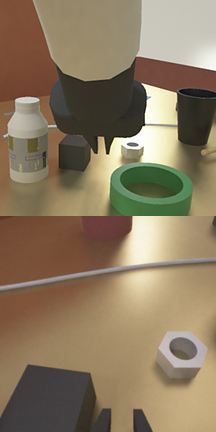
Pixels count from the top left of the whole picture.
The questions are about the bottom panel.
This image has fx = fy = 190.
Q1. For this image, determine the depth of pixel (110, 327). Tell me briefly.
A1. 18.1 centimeters or so.

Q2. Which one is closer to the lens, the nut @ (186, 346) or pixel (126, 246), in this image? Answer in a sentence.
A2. The nut @ (186, 346) is nearer.

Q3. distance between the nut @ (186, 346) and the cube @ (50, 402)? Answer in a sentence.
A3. I get 10.9 centimeters.

